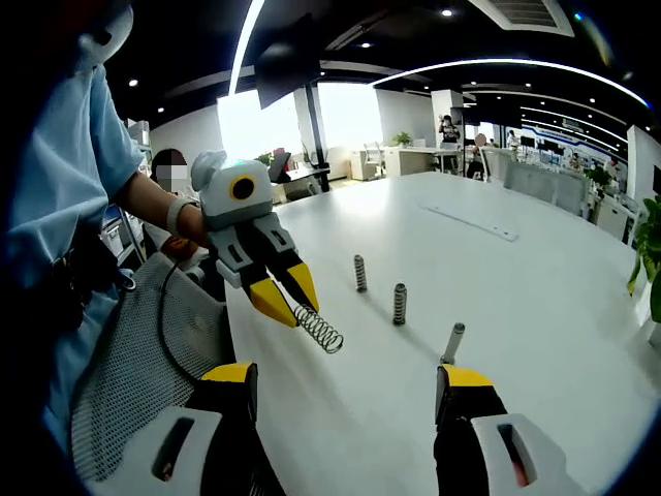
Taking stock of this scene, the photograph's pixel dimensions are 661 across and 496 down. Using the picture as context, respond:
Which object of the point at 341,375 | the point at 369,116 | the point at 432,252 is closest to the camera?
the point at 341,375

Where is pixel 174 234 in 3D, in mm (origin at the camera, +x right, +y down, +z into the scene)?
(-231, -41, 238)

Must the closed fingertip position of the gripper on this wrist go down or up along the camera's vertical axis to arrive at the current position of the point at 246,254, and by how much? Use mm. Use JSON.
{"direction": "up", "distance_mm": 70}

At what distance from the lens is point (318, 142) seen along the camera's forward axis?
1.013 m

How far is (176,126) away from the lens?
2.817 metres

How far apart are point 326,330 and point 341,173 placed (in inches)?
188.28

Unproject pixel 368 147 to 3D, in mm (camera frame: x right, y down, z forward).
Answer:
(573, -2409, 4060)

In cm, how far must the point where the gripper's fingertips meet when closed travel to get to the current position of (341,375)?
10.7

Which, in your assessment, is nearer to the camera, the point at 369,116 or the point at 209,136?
the point at 209,136

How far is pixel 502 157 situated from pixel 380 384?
1.736 metres

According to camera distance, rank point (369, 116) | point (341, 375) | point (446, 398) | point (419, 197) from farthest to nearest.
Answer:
1. point (369, 116)
2. point (419, 197)
3. point (341, 375)
4. point (446, 398)

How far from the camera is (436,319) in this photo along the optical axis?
0.850 feet

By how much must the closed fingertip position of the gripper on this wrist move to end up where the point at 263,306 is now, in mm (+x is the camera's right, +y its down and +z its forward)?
(-68, -26, 48)

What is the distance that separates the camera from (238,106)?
3.140 meters

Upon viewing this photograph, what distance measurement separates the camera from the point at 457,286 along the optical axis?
0.305 metres

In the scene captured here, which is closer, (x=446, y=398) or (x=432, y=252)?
(x=446, y=398)

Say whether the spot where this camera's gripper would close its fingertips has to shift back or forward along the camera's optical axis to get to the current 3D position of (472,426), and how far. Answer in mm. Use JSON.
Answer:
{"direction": "back", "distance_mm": 75}

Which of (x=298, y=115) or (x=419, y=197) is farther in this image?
(x=298, y=115)

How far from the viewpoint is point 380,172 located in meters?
4.099

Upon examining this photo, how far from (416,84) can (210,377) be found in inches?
250.80

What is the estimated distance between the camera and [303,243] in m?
0.504

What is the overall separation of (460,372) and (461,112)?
3704 mm

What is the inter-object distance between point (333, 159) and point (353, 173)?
0.534m

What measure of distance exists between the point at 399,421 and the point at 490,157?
202.2 centimetres

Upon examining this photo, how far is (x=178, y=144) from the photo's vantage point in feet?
9.851

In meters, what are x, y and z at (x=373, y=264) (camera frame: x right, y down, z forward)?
(0.059, 0.001, 0.391)

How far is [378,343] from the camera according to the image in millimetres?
245
